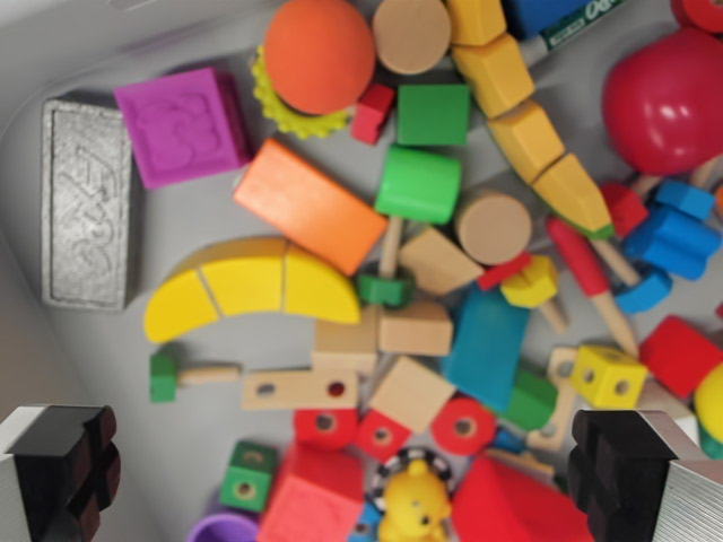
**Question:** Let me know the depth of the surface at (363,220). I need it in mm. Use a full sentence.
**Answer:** The estimated depth of the surface at (363,220) from the camera is 362 millimeters.

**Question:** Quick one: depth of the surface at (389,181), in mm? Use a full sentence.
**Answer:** Along the camera's viewing axis, the surface at (389,181) is 340 millimeters out.

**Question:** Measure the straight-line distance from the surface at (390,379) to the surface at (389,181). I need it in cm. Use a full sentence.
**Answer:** Taking depth into account, the surface at (390,379) and the surface at (389,181) are 14 centimeters apart.

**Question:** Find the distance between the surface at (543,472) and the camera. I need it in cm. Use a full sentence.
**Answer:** In this image, the depth of the surface at (543,472) is roughly 41 centimeters.

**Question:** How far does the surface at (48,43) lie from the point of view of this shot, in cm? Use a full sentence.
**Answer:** Looking through the camera, the surface at (48,43) is about 28 centimeters away.

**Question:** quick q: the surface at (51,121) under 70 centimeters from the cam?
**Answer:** Yes.

